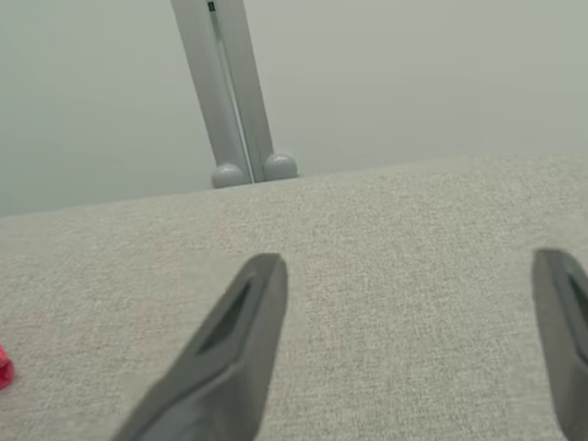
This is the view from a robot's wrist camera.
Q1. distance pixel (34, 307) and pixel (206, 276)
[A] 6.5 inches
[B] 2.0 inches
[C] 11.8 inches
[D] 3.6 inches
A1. D

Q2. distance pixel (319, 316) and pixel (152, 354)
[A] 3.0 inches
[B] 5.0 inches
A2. A

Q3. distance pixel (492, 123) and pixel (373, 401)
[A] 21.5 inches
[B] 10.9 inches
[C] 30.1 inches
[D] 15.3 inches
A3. A

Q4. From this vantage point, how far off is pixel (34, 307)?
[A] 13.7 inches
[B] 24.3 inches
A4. A

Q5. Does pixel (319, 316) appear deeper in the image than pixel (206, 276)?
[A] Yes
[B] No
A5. B

